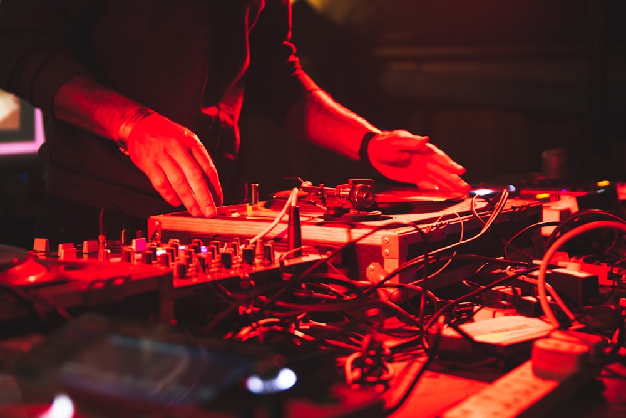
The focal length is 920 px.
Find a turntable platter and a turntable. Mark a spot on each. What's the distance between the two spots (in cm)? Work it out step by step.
Turntable platter: pixel (386, 199), depth ~ 141.3 cm
Turntable: pixel (348, 223), depth ~ 125.6 cm
Gap across the image ~ 7.3 cm
Depth gap = 141.3 - 125.6 = 15.7 cm
Straight-line distance = sqrt(gap across the image**2 + depth gap**2) = sqrt(7.3**2 + 15.7**2) = 17.3 cm
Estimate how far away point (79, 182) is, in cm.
165.9
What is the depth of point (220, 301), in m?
1.054
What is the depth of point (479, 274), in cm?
131.5
